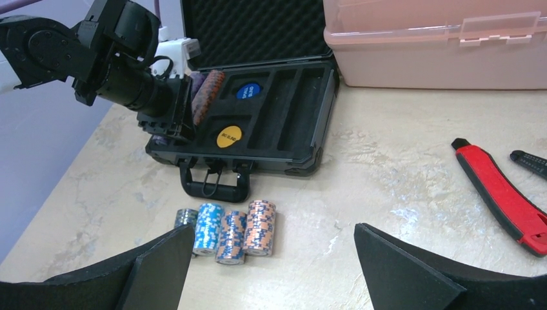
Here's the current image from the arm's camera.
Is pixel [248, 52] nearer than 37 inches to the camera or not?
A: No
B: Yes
B
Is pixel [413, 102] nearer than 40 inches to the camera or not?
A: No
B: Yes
B
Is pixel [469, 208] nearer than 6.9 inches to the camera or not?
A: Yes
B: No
B
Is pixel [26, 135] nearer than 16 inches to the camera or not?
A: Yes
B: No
B
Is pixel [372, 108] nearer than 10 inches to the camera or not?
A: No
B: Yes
A
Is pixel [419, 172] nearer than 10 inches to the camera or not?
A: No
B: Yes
A
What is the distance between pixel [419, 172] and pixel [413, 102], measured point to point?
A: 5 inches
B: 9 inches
A
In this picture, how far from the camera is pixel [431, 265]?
3 inches
